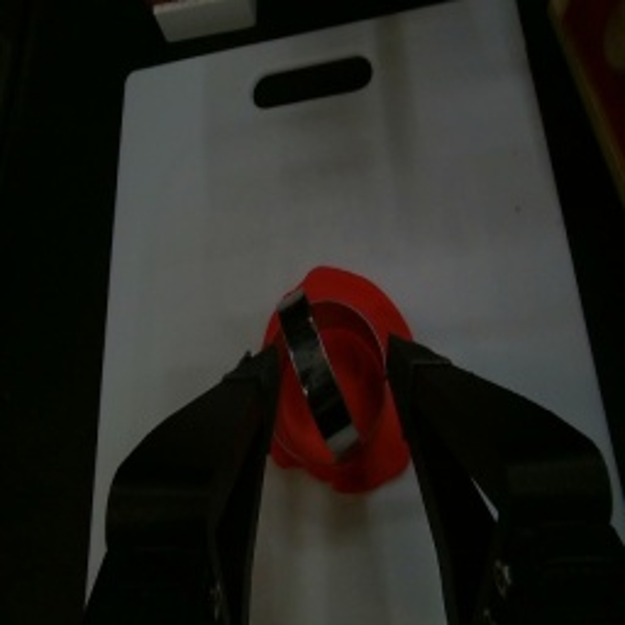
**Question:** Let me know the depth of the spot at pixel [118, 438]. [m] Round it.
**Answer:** The camera is 0.22 m from the spot at pixel [118, 438].

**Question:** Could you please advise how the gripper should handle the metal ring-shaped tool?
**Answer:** Please grip it gently by its sides and lift it straight up so that it doesn't bend or drag the soft material beneath it.

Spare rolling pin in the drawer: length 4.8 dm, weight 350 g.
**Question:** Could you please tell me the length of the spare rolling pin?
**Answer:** It is 4.8 dm.

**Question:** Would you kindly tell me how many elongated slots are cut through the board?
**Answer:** There is one elongated slot cut through the board.

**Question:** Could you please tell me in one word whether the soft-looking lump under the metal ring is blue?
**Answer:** Red.

